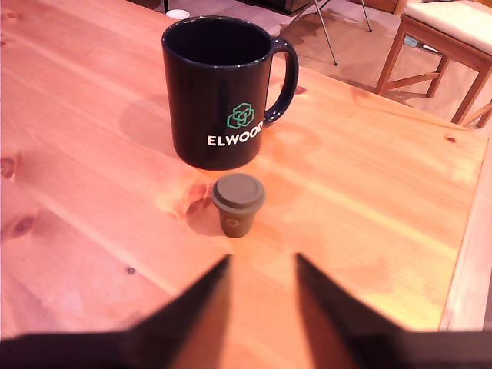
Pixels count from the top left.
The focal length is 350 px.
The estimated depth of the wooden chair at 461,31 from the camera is 47.7 in.
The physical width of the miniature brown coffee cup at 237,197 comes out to 1.3 in.
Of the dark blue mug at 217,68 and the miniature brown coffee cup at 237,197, the miniature brown coffee cup is less tall.
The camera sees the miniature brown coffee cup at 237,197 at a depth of 8.9 in.
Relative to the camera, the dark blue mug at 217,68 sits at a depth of 9.0 in.
